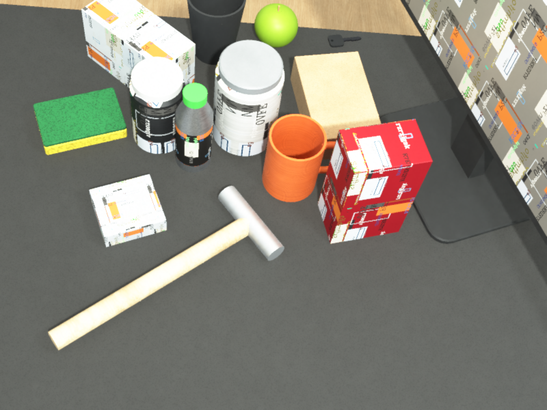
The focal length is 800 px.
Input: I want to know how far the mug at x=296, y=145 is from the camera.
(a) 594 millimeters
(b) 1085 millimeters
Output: b
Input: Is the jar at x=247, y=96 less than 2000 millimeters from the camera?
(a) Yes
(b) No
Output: a
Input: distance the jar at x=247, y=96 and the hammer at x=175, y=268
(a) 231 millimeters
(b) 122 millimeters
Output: a
